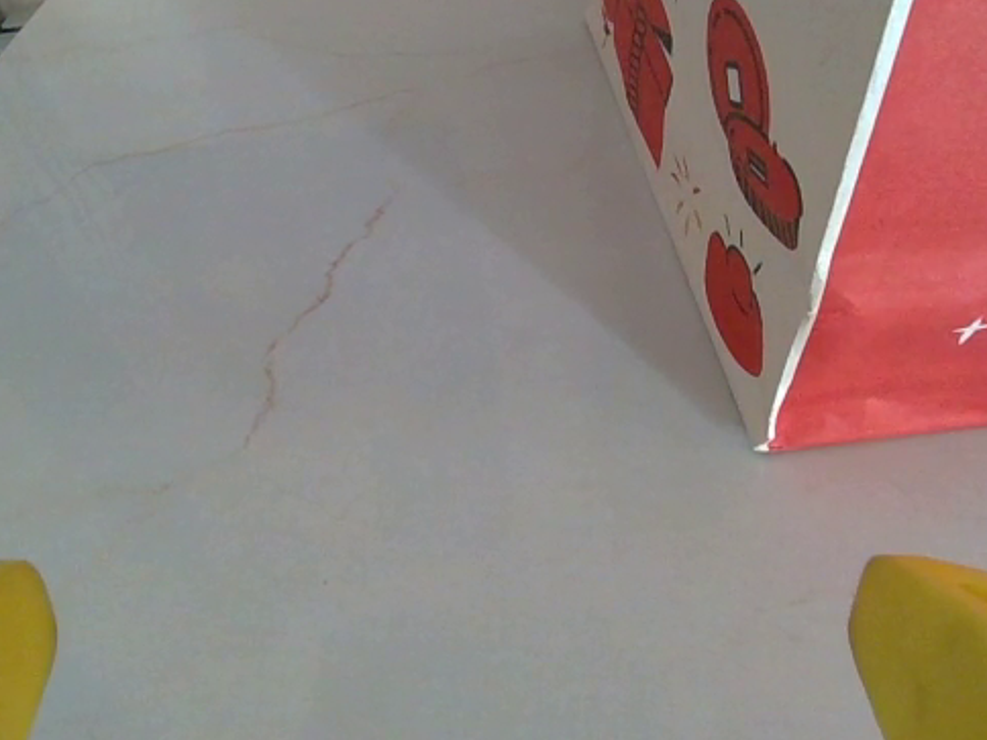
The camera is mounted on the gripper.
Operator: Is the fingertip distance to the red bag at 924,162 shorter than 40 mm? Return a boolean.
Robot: False
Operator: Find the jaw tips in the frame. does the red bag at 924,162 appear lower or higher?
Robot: Higher
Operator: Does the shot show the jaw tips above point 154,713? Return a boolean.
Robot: True
